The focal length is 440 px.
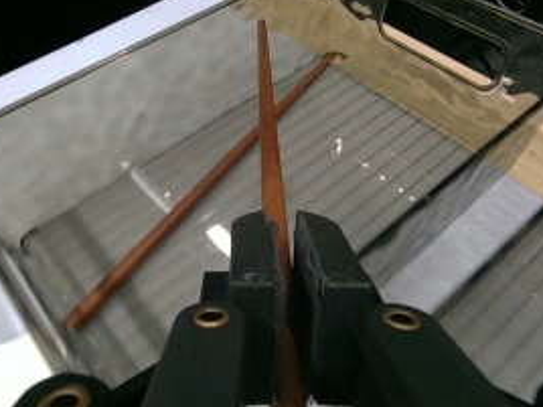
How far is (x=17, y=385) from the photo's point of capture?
0.579 ft

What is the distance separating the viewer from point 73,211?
0.246m

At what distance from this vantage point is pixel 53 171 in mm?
225

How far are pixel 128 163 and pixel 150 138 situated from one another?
2.0 centimetres

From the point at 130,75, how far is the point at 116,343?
135mm

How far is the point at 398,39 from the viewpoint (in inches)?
11.65

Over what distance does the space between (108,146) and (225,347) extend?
0.206 metres

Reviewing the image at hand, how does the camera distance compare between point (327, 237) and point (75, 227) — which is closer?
point (327, 237)

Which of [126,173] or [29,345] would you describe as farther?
[126,173]

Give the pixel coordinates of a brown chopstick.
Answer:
[268, 124]

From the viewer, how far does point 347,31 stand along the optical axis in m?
0.313

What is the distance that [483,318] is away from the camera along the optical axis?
0.699 feet

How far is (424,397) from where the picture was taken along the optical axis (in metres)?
0.055

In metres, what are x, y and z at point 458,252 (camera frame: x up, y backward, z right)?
(-0.025, -0.234, 0.096)

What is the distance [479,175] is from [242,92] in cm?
15.6

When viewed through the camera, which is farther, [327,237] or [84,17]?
[84,17]

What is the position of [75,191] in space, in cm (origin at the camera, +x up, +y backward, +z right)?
(0.7, -24.4, -11.2)

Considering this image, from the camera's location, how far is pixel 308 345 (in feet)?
0.263
